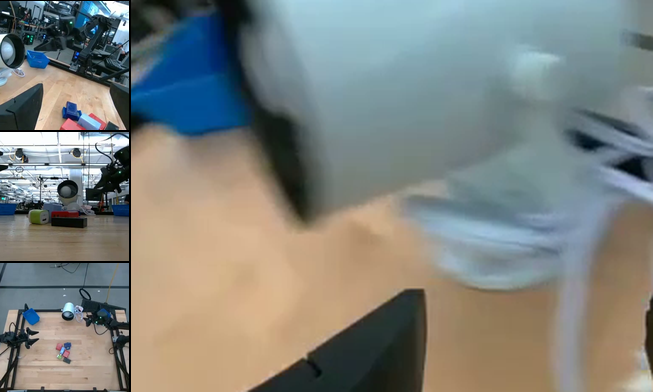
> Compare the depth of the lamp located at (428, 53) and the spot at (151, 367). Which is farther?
The spot at (151, 367)
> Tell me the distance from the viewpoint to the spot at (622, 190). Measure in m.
Approximately 0.233 m
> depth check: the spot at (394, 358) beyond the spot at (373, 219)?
No
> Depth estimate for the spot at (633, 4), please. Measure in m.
Approximately 1.913 m
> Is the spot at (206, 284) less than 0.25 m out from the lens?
No
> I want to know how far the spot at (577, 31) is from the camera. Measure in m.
Approximately 0.206 m
